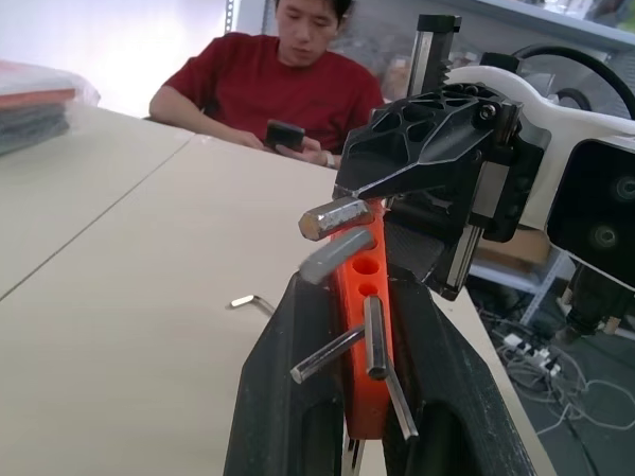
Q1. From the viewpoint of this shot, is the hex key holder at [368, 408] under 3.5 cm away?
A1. no

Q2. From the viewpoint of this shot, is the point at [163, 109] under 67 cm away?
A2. no

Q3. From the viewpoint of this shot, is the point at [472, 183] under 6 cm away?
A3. no

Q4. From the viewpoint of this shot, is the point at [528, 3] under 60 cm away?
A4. no

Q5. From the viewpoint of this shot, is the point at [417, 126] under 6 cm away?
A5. no

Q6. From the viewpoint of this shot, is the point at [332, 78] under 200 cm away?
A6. yes

